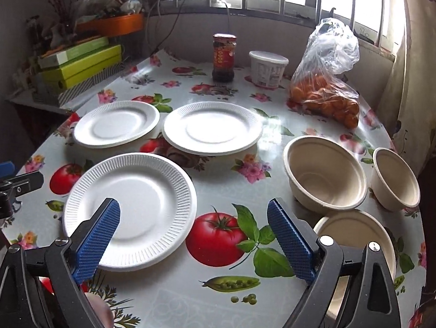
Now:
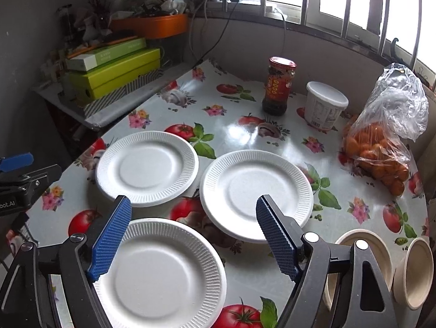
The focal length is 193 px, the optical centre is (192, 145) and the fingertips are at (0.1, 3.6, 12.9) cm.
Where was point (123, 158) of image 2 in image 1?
[95, 123]
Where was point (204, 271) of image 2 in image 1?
[174, 189]
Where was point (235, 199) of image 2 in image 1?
[195, 133]
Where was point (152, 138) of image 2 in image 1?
[119, 106]
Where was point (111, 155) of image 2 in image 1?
[85, 121]
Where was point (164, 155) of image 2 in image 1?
[130, 115]
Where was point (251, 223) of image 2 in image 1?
[210, 147]
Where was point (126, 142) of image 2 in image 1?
[98, 112]
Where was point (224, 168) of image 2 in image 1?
[181, 115]
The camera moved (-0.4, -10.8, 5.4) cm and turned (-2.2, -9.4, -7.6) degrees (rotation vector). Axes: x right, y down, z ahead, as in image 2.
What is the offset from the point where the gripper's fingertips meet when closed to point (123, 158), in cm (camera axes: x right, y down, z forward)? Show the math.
In image 1: (95, 123)
Lens distortion: too large to triangulate
Estimated depth ≈ 33.9 cm
Right of the camera ≈ -12.7 cm
Down from the camera ≈ 2.4 cm
Offset = (right, down, depth) - fingertips = (-12.7, 2.4, 33.9) - (0.1, 3.6, 12.9) = (-12.8, -1.2, 21.0) cm
Between the fingers? no
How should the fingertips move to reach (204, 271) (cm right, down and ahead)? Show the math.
In image 1: (174, 189)
Lens distortion: too large to triangulate
Estimated depth ≈ 19.3 cm
Right of the camera ≈ 1.4 cm
Down from the camera ≈ 14.8 cm
Offset = (right, down, depth) - fingertips = (1.4, 14.8, 19.3) - (0.1, 3.6, 12.9) = (1.3, 11.2, 6.4) cm
Between the fingers? no
